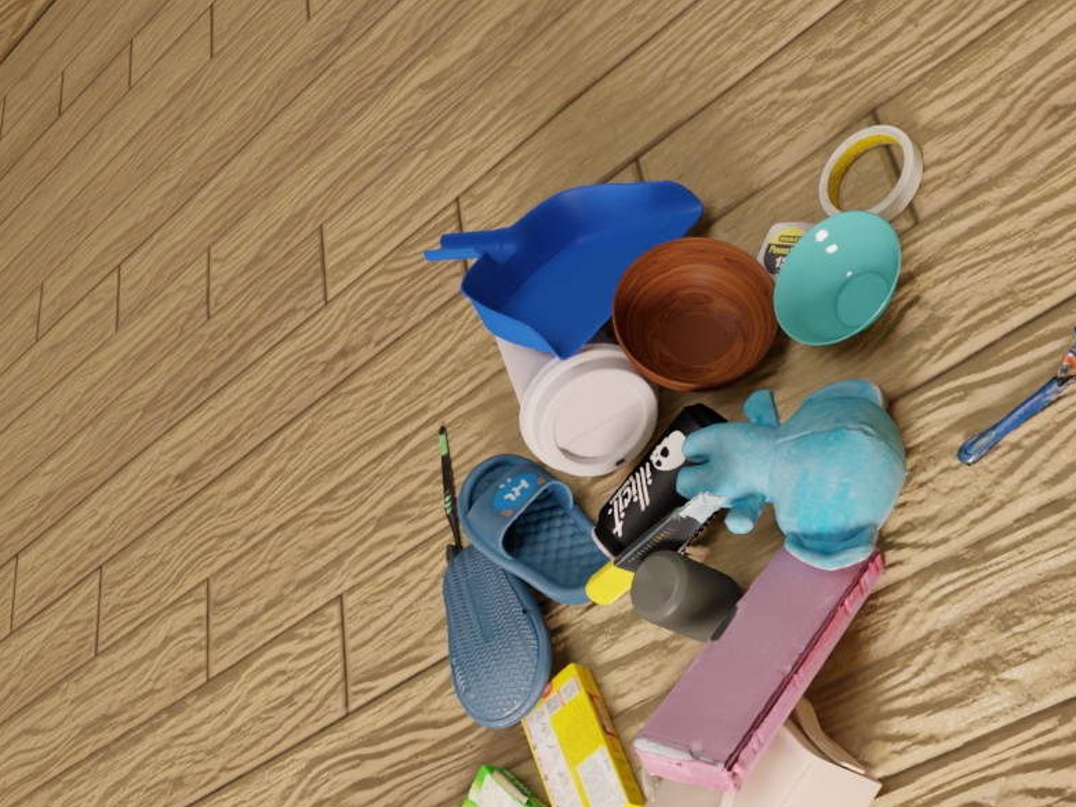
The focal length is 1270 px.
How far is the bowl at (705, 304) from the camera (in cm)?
113.3
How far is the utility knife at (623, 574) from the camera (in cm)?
101.8
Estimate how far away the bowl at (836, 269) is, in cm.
106.2
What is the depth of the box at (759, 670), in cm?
93.2
